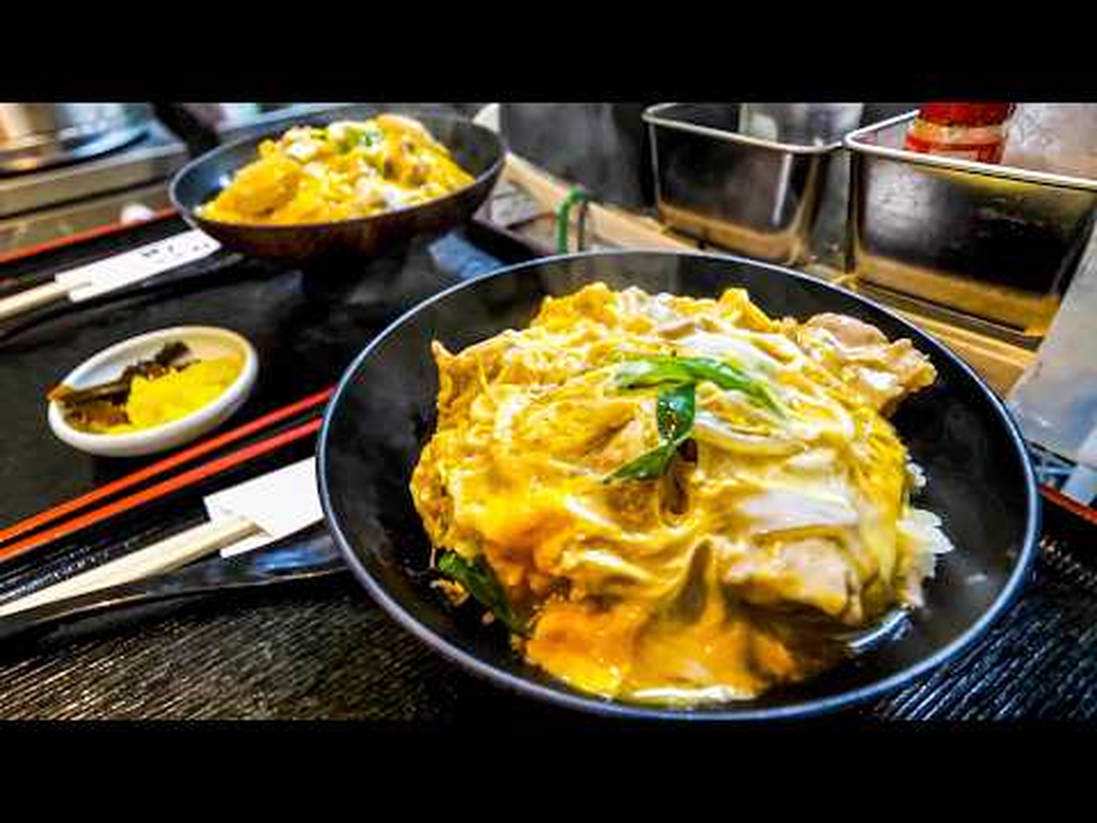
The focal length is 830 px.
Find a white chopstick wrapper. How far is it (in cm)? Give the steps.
Location: (270, 506)
Edge pixels: (211, 520), (314, 488)
Apparent size = sqrt((314 - 211)^2 + (520 - 488)^2) = 108 px
Actual size: about 3.4 cm
Depth = focal length * actual size / apparent size = 830 * 3.4 / 108 = 26.1 cm
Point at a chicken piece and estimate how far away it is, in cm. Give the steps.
Location: (869, 360)
Edge pixels: (805, 323), (924, 387)
Apparent size = sqrt((924 - 805)^2 + (387 - 323)^2) = 135 px
Actual size: about 3.5 cm
Depth = focal length * actual size / apparent size = 830 * 3.5 / 135 = 21.5 cm
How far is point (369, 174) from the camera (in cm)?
37.6
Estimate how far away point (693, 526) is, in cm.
17.8
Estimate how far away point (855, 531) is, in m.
0.175
